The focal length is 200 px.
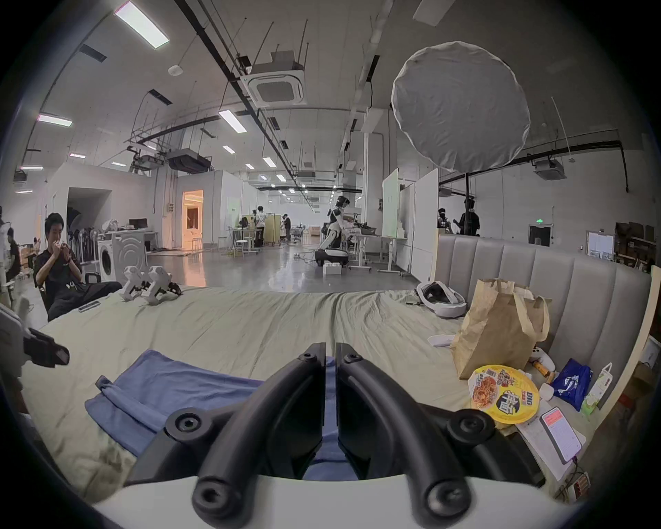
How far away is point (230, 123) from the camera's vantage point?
3393 mm

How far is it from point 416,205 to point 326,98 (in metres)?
4.239

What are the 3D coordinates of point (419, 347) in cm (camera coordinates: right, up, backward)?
(27.5, -25.3, -53.2)

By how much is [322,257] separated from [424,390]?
3700mm

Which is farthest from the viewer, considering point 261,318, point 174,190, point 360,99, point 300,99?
point 174,190

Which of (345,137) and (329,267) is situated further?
(345,137)

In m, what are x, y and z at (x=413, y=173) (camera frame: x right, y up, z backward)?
(3.061, 3.376, -6.268)

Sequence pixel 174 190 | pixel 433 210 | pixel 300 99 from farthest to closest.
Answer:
pixel 174 190
pixel 300 99
pixel 433 210

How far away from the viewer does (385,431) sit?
48 mm

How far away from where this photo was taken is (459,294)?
0.812m

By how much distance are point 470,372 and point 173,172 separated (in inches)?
346.15

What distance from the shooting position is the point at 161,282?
0.742 m

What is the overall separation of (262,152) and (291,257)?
4.490 m

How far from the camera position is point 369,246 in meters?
5.358

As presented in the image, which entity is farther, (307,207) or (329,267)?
(307,207)

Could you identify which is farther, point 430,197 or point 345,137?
point 345,137

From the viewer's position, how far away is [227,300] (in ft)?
2.734

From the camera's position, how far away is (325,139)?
6.361m

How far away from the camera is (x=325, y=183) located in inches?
279.48

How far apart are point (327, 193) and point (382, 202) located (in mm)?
2209

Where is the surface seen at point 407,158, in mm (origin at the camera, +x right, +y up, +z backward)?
(2814, 3878, -6109)

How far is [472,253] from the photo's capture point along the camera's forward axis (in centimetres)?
73.5

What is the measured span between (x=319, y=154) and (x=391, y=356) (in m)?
7.919
